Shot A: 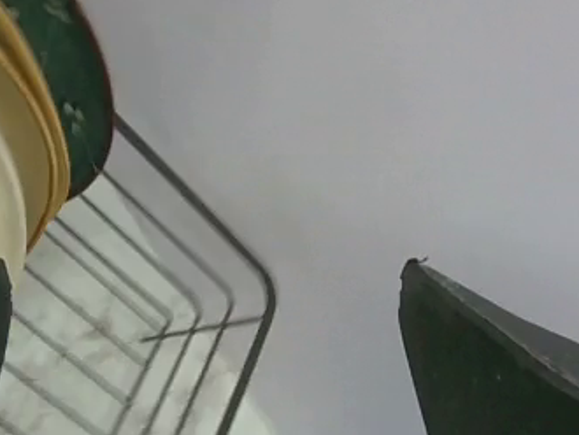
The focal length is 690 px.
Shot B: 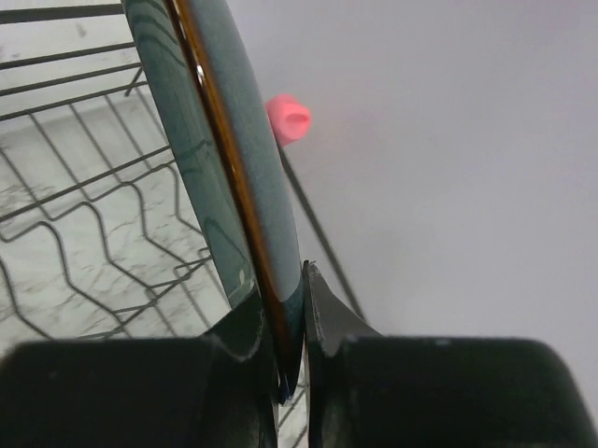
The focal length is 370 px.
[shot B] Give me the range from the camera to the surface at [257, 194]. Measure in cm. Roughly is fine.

about 10 centimeters

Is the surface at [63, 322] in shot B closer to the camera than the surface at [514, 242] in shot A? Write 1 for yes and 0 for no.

1

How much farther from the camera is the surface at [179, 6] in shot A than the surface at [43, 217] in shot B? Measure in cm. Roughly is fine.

16 centimeters

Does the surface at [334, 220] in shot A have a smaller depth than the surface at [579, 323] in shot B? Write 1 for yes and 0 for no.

0

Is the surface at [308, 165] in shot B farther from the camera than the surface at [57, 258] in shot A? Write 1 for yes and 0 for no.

0

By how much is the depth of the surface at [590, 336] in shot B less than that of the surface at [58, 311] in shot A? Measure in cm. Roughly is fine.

21 centimeters

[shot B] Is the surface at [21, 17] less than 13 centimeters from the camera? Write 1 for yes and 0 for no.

0

